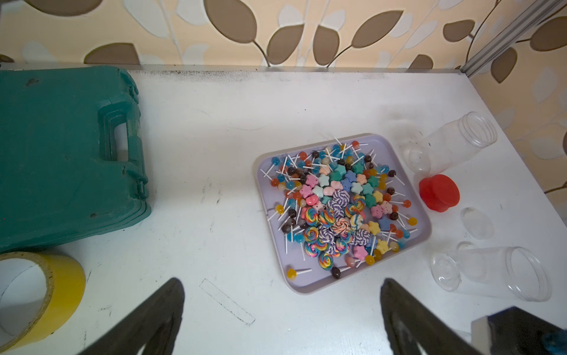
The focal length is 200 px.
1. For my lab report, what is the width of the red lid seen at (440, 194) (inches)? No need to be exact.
3
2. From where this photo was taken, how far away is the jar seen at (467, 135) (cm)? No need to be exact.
34
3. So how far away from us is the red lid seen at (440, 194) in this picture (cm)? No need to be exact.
40
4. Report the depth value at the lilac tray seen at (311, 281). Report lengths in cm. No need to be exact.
31
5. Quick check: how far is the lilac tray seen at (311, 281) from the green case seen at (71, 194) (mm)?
341
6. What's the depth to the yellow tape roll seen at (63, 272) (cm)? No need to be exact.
23
